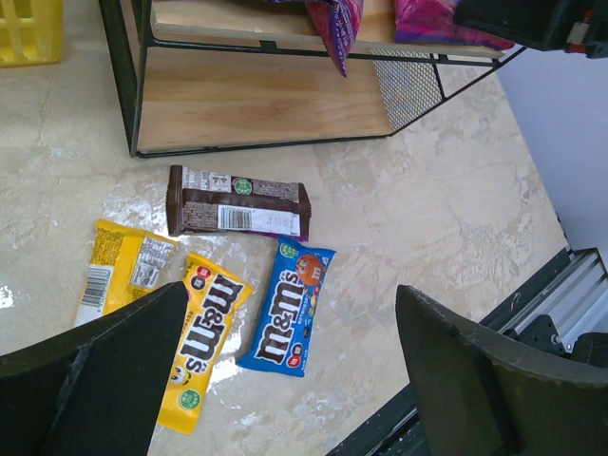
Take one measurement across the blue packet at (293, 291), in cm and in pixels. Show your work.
Real span ≈ 11.9 cm
Endpoints: (269, 371), (307, 247)
Span in the image = √((307 − 269)² + (371 − 247)²) = 130 px
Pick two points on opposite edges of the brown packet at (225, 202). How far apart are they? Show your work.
Real span ≈ 13.8 cm
Endpoints: (166, 200), (309, 205)
Span in the image = √((309 − 166)² + (205 − 200)²) = 143 px
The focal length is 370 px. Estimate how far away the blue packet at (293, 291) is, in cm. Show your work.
Depth = focal length × real span ÷ span in the image = 370 × 11.9 ÷ 130 = 33.9 cm
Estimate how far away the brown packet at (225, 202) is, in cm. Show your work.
Depth = focal length × real span ÷ span in the image = 370 × 13.8 ÷ 143 = 35.7 cm
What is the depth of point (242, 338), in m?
0.337
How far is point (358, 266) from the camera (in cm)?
40.9
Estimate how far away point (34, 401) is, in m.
0.065
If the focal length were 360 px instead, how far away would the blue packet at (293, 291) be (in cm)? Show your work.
Depth = focal length × real span ÷ span in the image = 360 × 11.9 ÷ 130 = 33.0 cm
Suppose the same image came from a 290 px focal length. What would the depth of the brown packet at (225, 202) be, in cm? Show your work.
Depth = focal length × real span ÷ span in the image = 290 × 13.8 ÷ 143 = 28.0 cm
